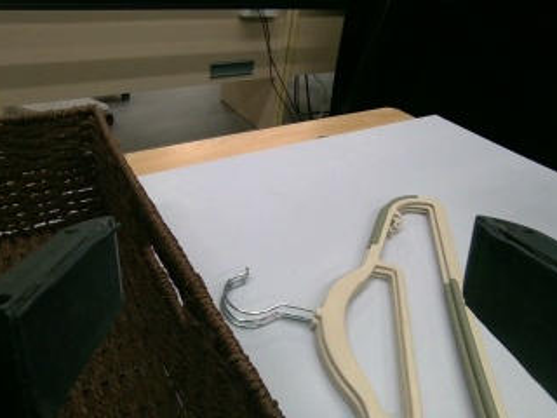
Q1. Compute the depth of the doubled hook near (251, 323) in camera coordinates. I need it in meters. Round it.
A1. 0.30 meters

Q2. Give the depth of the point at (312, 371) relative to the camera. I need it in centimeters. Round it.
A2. 28 centimeters

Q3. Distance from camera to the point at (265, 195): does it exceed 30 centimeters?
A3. yep

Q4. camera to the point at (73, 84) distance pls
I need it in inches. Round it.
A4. 50 inches

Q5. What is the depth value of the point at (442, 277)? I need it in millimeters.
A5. 376 millimeters

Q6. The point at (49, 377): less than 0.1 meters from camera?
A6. yep

